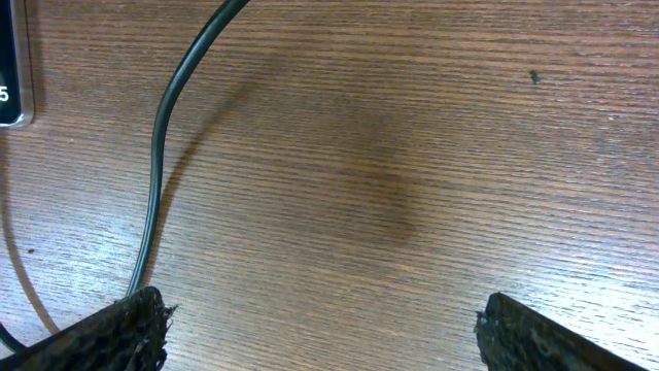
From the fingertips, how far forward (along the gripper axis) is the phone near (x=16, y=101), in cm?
9.0cm.
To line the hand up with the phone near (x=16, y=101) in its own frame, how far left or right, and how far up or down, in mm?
150mm left, then 41mm up.
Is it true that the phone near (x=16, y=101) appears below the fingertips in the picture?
No.
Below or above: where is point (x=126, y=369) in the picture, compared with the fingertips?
Below.
